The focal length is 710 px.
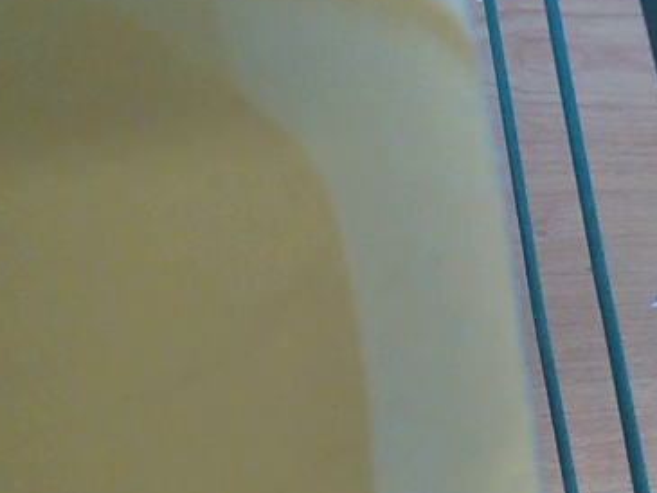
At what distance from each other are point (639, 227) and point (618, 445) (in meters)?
0.084

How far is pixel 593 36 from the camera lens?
29.1cm

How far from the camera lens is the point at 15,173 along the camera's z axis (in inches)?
6.97

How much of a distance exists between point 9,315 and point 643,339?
0.206 metres

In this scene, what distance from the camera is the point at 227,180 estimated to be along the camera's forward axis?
0.181m

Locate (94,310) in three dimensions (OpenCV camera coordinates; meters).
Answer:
(-0.054, 0.015, 0.164)

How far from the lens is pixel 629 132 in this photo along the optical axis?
0.909 feet

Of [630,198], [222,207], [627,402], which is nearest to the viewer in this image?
[222,207]

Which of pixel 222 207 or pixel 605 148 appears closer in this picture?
pixel 222 207

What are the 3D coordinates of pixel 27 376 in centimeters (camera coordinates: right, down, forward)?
(-6.6, 2.9, 15.7)

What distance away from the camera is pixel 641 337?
0.248m

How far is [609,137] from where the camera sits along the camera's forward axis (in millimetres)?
276

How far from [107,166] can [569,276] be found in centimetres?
16.4

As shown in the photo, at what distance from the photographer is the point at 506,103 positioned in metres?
0.276

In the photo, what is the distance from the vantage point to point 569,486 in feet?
0.749

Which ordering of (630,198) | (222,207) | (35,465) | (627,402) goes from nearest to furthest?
(35,465) → (222,207) → (627,402) → (630,198)

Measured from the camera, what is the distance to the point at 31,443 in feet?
0.497

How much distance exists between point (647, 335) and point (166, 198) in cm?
17.7

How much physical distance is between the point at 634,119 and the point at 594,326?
0.089m

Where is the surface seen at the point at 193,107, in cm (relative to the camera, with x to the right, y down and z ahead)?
(-3.4, -3.6, 18.8)

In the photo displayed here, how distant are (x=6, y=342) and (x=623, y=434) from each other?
0.195 m

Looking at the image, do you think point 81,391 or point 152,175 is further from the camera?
point 152,175
